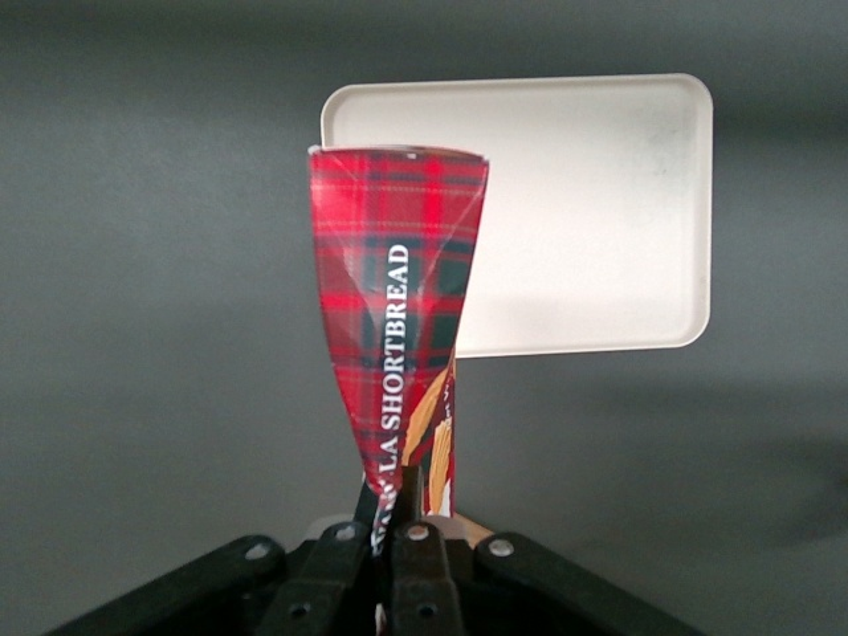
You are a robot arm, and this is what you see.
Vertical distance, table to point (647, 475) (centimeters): 0.0
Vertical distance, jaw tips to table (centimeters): 35.5
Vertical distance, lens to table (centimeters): 51.2
